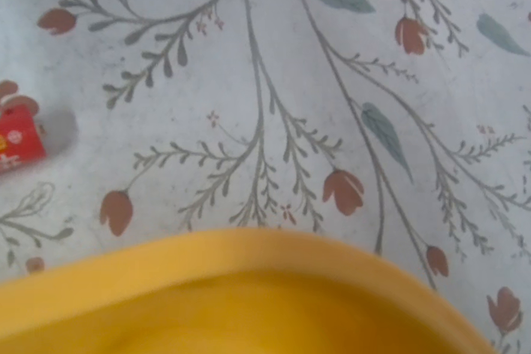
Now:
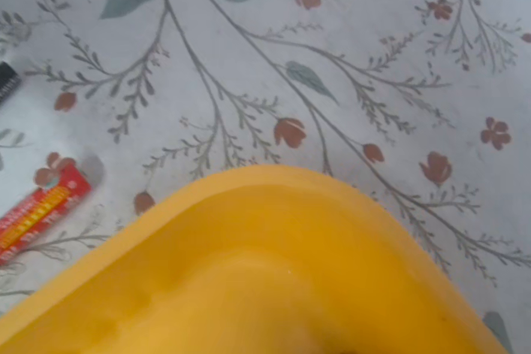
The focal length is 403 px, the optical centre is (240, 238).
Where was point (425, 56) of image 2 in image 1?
[522, 167]
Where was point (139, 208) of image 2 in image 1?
[108, 214]
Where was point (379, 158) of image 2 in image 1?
[442, 270]
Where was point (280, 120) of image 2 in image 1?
[336, 171]
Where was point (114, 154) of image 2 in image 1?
[100, 121]
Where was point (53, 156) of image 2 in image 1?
[7, 87]
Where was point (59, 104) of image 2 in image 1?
[46, 20]
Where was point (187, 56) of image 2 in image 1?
[245, 40]
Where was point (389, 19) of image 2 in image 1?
[493, 106]
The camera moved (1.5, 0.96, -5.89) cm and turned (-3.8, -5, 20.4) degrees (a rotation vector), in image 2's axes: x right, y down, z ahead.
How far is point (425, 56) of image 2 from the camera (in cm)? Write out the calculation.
Same point in image 1: (522, 167)
Lens distortion: small, but non-square pixels can throw off triangulation
Estimated depth ≈ 21.5 cm
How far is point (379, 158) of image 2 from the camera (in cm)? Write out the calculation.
Same point in image 1: (442, 270)
Lens distortion: small, but non-square pixels can throw off triangulation
Estimated depth ≈ 19.8 cm
